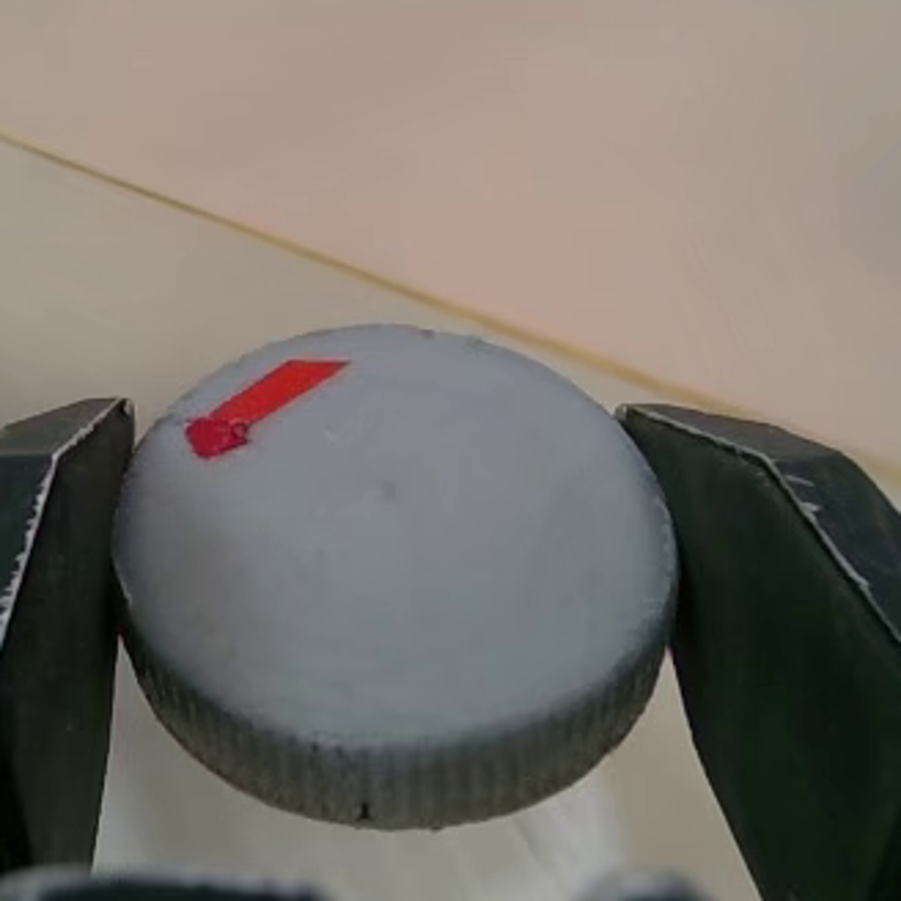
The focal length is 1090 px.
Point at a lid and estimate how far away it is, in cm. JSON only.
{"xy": [391, 553], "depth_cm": 8.4}
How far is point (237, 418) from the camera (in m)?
0.099
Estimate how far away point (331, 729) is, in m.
0.073
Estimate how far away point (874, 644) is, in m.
0.062
